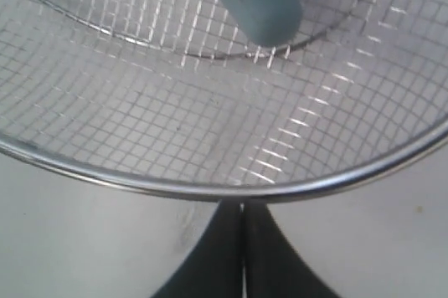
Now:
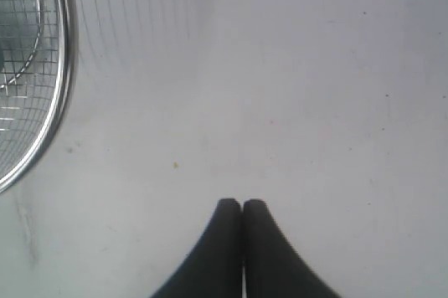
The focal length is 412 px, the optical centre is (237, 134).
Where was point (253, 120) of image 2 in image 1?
out of view
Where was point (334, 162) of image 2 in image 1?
out of view
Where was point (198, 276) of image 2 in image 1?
on the gripper
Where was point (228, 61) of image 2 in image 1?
out of view
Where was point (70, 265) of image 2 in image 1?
hidden
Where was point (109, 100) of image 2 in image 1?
[386, 102]
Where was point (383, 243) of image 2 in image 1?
out of view
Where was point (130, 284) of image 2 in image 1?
out of view
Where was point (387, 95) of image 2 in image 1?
out of view
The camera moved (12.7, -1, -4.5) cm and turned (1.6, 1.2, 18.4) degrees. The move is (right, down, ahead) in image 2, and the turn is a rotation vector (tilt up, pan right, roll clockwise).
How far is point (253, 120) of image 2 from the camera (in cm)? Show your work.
Same point in image 1: out of view, so can't triangulate
Estimated depth ≈ 22.3 cm
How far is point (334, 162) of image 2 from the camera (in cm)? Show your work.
Same point in image 1: out of view, so can't triangulate
Estimated depth ≈ 22.4 cm
